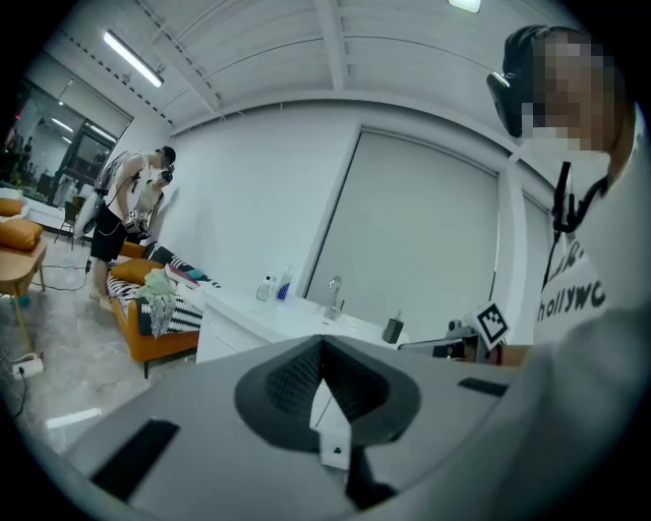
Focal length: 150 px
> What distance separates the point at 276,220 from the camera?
1090 millimeters
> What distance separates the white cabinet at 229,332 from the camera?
535 millimeters
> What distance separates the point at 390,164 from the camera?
1196 millimeters
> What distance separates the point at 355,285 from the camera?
1120 millimeters
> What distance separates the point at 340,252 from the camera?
1170 millimeters
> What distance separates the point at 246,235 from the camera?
1120 millimeters
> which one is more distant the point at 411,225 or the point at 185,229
the point at 185,229
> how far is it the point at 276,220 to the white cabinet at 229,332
811 millimeters
